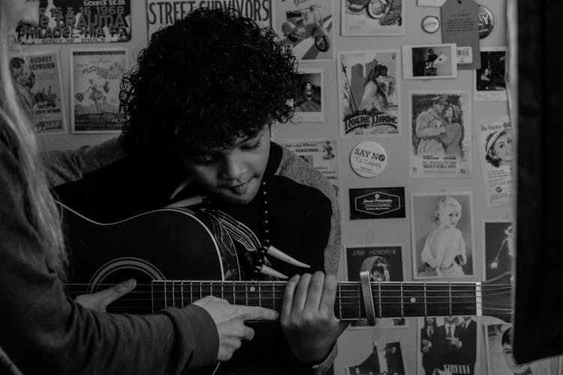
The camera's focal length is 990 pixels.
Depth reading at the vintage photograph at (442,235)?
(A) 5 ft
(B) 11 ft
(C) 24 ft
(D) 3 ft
(A) 5 ft
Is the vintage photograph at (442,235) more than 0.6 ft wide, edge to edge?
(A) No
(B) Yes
(A) No
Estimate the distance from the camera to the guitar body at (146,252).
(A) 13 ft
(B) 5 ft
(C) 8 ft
(B) 5 ft
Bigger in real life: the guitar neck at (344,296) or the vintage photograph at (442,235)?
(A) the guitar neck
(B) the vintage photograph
(A) the guitar neck
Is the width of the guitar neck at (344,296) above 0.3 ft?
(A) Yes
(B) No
(B) No
